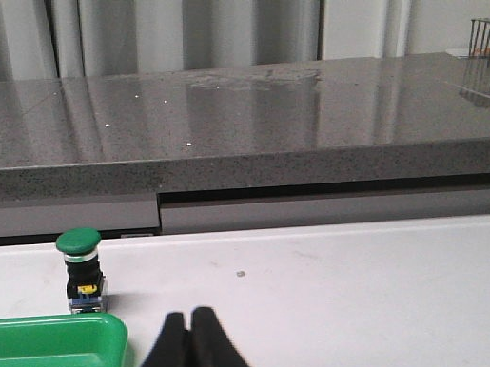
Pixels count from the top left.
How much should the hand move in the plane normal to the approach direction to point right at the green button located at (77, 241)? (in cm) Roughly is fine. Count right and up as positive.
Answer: -10, -9
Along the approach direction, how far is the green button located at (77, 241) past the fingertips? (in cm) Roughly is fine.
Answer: 27
